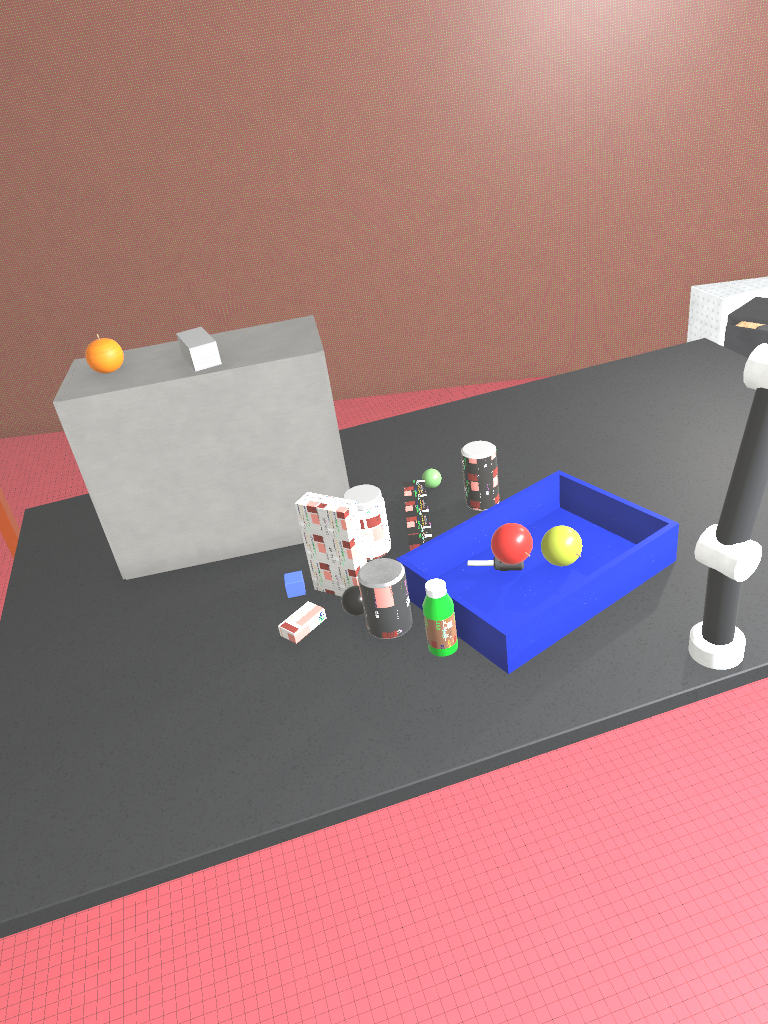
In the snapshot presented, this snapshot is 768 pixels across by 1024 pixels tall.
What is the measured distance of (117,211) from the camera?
3.602 metres

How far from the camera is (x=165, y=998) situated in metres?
1.614

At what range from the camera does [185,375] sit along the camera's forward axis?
1.291 metres

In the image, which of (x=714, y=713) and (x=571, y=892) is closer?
(x=571, y=892)

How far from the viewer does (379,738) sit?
1.056m

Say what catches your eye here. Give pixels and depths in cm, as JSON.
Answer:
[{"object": "ball", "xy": [352, 601], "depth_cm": 125.0}, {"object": "can", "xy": [480, 475], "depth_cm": 144.8}]

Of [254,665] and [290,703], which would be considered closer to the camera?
[290,703]

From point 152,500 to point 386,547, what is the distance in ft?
1.403

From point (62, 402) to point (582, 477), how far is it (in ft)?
3.183

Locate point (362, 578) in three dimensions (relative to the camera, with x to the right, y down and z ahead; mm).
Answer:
(-33, 101, 1182)

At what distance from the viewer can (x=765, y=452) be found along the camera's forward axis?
92.9 centimetres

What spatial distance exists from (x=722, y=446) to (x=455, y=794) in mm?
1045

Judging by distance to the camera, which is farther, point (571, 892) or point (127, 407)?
point (571, 892)

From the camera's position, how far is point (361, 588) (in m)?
1.185

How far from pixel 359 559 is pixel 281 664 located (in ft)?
0.696

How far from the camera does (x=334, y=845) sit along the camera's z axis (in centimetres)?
186.2

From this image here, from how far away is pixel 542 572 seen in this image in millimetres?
1306

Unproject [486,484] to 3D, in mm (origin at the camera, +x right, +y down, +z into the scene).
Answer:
(193, -52, 1460)
